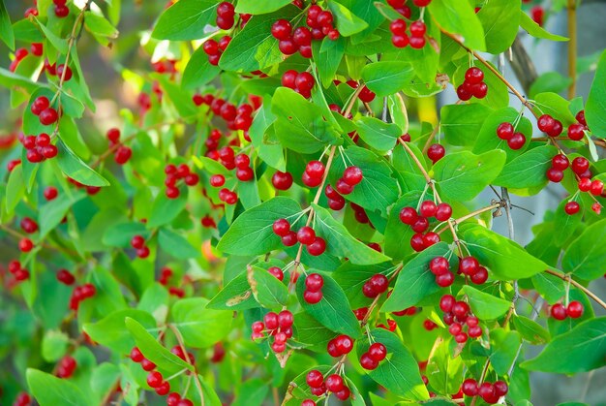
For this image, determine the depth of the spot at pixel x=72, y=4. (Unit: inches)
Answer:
24.6 in
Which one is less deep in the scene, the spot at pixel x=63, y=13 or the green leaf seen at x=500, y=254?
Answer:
the green leaf seen at x=500, y=254
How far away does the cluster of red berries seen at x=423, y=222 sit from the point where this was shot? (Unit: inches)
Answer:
20.0 in
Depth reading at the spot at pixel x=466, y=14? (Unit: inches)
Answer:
18.2 in
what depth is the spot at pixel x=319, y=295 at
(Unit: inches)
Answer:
19.7 in
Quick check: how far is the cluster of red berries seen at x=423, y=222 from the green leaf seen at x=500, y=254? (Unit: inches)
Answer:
1.6 in
